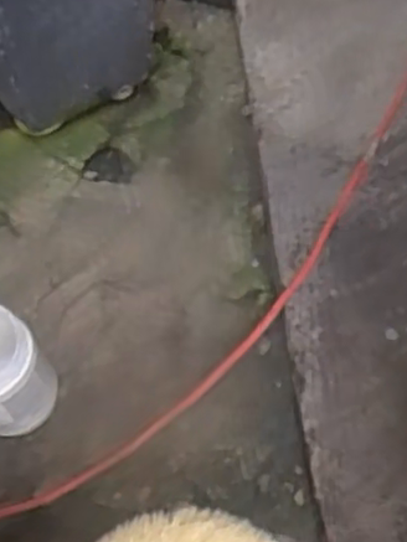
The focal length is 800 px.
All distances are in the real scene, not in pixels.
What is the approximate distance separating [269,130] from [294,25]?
7.64 inches

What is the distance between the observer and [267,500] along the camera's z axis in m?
0.81

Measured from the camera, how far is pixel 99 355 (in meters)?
0.92

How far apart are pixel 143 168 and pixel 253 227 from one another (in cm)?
17.7

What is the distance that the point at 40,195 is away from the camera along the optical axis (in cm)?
103.2

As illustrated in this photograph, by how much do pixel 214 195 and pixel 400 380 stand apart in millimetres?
332

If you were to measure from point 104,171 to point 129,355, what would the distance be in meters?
0.26

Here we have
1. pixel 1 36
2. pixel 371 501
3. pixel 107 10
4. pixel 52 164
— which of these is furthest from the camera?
pixel 52 164

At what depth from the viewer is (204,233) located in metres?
0.98

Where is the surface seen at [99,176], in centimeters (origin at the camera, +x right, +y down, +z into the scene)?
(-13.6, -12.3, 103.5)

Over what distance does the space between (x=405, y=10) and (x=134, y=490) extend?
2.486 feet

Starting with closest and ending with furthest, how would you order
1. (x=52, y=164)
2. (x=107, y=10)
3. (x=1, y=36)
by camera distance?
(x=1, y=36) → (x=107, y=10) → (x=52, y=164)

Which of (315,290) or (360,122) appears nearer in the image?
(315,290)

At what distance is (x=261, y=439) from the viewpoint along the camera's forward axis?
83.9cm

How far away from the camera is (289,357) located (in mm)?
865

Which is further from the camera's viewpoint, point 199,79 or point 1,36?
point 199,79

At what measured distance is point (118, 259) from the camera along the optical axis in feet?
3.19

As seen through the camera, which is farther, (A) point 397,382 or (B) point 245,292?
(B) point 245,292

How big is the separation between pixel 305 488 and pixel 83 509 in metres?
0.23

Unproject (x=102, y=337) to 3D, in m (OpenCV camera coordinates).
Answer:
(-0.119, 0.078, 0.930)

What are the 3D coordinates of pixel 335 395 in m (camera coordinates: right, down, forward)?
(0.136, 0.128, 0.826)

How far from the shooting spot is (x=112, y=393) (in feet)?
2.94

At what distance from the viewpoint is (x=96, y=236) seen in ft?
3.26
